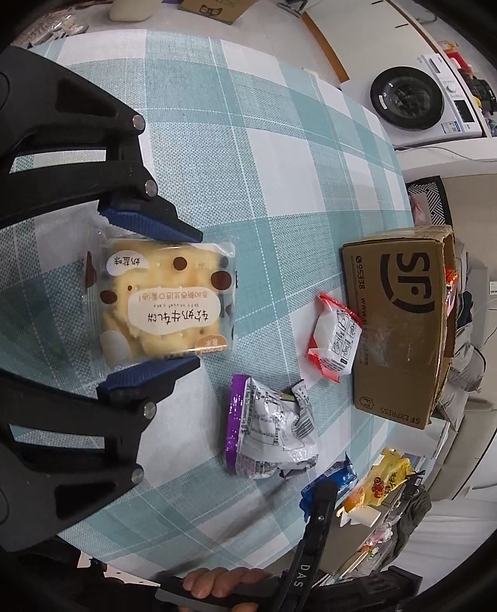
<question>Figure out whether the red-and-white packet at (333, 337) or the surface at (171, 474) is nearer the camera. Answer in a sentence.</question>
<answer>The closer one is the surface at (171, 474).</answer>
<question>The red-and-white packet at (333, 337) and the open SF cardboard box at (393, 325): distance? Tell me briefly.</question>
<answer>Estimated: 8.2 centimetres.</answer>
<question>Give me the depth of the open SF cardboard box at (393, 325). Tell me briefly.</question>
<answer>Somewhere near 23.7 centimetres.</answer>
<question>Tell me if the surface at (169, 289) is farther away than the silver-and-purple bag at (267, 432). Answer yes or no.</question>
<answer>No.</answer>
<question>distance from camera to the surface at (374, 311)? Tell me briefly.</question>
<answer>Roughly 25.4 centimetres.</answer>
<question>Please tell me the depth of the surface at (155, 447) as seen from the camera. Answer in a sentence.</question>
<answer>It's about 14.4 centimetres away.</answer>
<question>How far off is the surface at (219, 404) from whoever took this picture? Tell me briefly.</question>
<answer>18.1 centimetres, roughly.</answer>
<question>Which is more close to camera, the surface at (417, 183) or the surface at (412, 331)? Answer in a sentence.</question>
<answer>The closer one is the surface at (412, 331).</answer>
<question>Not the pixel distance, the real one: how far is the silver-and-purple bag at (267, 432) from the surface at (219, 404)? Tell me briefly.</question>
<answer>approx 5.0 centimetres</answer>
